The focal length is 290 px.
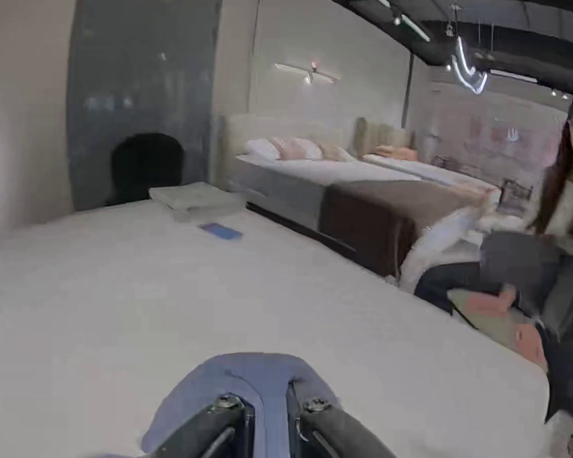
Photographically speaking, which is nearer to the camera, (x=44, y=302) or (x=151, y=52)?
(x=44, y=302)

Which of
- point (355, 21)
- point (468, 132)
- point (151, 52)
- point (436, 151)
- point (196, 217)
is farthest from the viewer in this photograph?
point (436, 151)

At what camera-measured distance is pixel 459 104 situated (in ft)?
18.17

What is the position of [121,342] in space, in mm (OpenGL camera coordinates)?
(-278, -185, -407)

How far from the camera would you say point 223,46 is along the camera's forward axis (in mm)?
2633

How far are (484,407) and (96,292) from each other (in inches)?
31.16

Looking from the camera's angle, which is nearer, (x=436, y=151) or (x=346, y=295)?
(x=346, y=295)

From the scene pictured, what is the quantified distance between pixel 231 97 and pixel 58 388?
3.12 m

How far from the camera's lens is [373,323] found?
21.78 inches

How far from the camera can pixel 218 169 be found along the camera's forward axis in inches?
121.02

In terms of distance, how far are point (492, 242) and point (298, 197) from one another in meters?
2.06

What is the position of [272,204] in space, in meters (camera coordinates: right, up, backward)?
(-0.119, 0.212, -2.470)

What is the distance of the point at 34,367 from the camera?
1.009 feet

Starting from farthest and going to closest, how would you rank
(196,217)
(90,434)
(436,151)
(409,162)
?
(436,151), (409,162), (196,217), (90,434)

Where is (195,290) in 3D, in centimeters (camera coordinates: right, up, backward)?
(-19.4, -12.9, -58.8)

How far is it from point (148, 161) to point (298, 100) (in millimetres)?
2384

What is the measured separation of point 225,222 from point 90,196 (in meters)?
2.05

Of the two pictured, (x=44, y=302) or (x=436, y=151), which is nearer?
(x=44, y=302)

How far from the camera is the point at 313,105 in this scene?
12.128ft

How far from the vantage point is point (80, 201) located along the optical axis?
7.258ft

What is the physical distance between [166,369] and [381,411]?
0.33 metres

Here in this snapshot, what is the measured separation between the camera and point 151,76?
2.29 metres

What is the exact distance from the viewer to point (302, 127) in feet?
11.29
